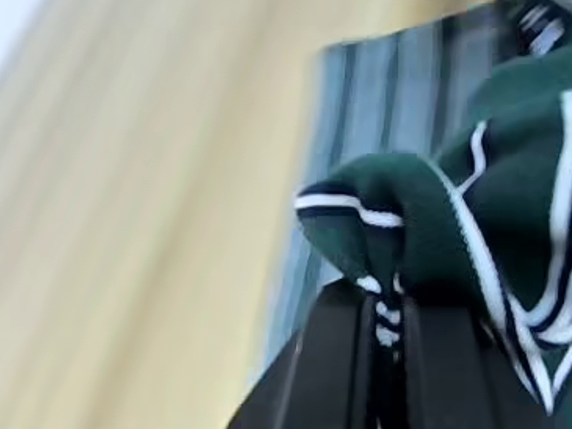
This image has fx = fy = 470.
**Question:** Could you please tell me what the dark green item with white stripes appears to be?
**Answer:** It appears to be a piece of fabric or a garment.

**Question:** closest to cam between the spot at (557, 219) and point (419, 43)?
**Answer:** the spot at (557, 219)

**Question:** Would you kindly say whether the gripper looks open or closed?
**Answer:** The gripper looks closed, with its black fingers close together at the cloth.

**Question:** Determine the distance from point (480, 157) to the spot at (557, 219). Write numbers in words.
**Answer:** two centimetres

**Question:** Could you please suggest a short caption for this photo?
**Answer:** Gripper at striped green cloth

